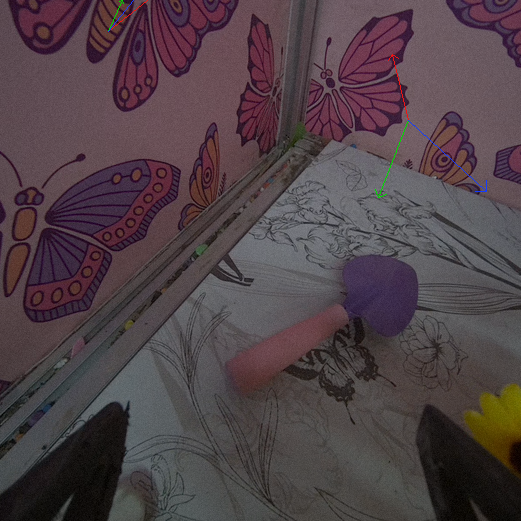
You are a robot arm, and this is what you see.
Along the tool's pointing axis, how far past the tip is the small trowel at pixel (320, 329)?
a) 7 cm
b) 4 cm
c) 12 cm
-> c
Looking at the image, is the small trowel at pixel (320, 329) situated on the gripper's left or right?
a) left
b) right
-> b
